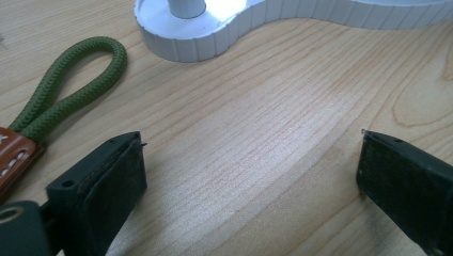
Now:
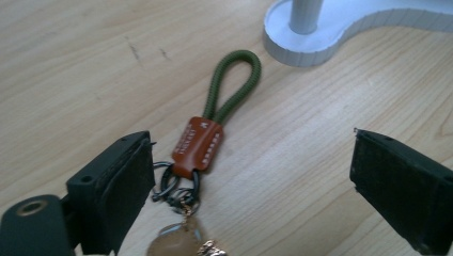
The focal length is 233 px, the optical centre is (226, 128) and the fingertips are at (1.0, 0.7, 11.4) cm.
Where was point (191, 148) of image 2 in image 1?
out of view
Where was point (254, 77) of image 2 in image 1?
[109, 72]
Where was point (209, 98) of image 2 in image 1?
[32, 100]
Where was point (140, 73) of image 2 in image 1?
out of view
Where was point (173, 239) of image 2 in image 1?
out of view
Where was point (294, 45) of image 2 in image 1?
[168, 30]
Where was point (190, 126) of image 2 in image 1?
out of view
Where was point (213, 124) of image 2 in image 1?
[18, 138]
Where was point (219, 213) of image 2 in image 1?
out of view
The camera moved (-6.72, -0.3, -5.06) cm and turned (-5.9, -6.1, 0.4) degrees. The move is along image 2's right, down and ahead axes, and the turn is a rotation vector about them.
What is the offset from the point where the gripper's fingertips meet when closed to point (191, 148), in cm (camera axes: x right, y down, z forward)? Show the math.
In image 1: out of view, so can't triangulate
Depth by eye ≈ 14.8 cm
Right of the camera = (x − centre x) × depth / focal length = (191 − 226) × 14.8 / 233 = -2.2 cm
Down from the camera = (y − centre y) × depth / focal length = (148 − 128) × 14.8 / 233 = 1.3 cm
From the fingertips = (right, down, depth) − fingertips = (-2.2, 1.3, 14.8) − (1.0, 0.7, 11.4) = (-3.2, 0.6, 3.4) cm
Would the fingertips close on that exact spot? no
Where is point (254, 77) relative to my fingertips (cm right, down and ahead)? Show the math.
In image 1: (109, 72)
Lens distortion: small
With the camera's turn undone = (109, 72) rotated by (5.9, 6.1, -0.4) degrees = (135, 50)
Disparity in x = 135 − 254 = -119 px
Pixels from centre = 135 − 226 = -91 px
Depth = (focal length × move right − pixels from centre × move ahead) / disparity = (233 × (-6.72) − (-91) × (-5.06)) / (-119) = (-1565.76 − 460.46) / (-119) = -2026.22 / (-119) = 17.0 cm
Right of the camera = (x − centre x) × depth / focal length = (254 − 226) × 17.0 / 233 = 2.0 cm
Down from the camera = (y − centre y) × depth / focal length = (77 − 128) × 17.0 / 233 = -3.7 cm
From the fingertips = (right, down, depth) − fingertips = (2.0, -3.7, 17.0) − (1.0, 0.7, 11.4) = (1.0, -4.4, 5.6) cm
Would the fingertips close on that exact spot? no
